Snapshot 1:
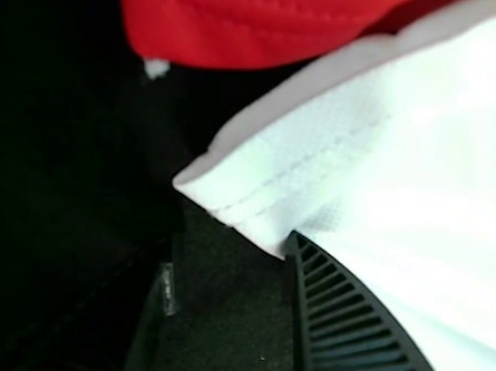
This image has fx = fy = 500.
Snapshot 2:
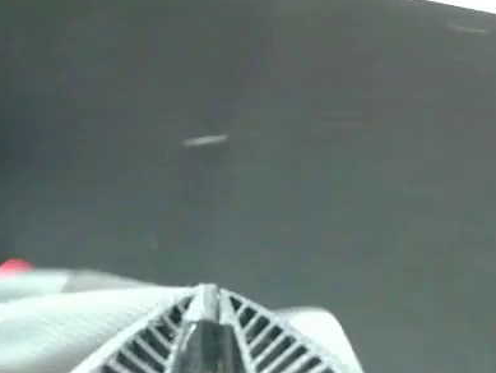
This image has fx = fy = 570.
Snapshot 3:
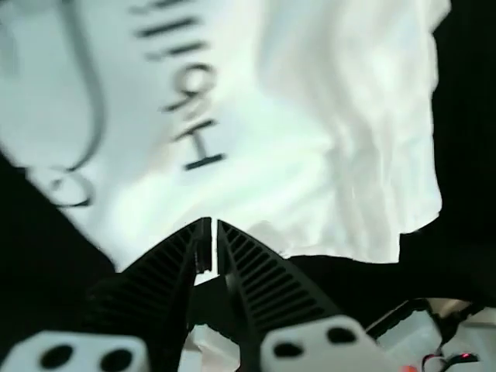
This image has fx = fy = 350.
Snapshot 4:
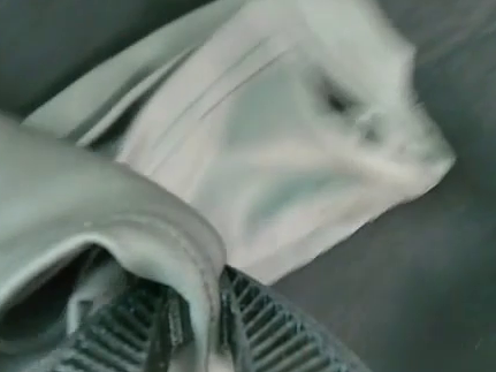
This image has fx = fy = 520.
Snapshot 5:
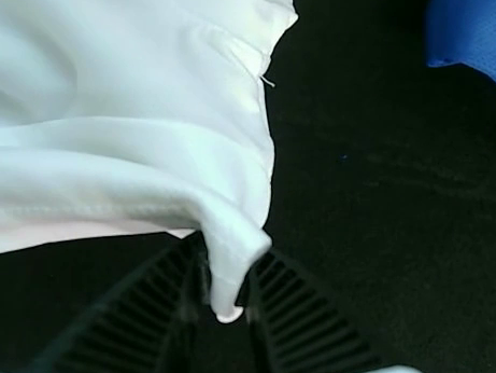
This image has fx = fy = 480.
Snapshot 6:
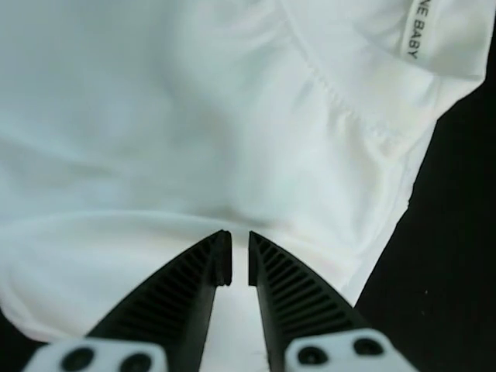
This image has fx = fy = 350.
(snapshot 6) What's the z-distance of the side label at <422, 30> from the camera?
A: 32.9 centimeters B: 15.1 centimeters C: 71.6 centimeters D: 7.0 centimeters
B
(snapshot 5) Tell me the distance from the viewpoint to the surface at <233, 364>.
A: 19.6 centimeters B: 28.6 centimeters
A
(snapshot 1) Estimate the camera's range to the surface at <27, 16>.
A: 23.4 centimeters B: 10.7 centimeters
B
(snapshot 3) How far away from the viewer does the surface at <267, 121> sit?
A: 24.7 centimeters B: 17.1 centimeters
B
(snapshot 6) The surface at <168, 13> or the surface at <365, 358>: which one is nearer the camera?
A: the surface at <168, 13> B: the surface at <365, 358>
B
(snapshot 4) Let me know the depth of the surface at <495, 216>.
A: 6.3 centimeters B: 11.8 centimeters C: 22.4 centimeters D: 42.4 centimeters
C
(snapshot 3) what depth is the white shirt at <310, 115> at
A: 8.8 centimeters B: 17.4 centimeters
B
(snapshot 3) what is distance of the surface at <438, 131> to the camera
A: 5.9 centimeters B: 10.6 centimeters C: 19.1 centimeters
C
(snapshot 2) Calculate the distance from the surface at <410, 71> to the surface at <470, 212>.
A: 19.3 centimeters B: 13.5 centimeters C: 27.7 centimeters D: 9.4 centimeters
B
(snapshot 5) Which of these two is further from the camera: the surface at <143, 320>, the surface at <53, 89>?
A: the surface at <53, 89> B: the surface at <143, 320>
A
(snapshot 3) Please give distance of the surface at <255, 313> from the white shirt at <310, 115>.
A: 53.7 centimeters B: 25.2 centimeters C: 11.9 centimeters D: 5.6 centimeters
C
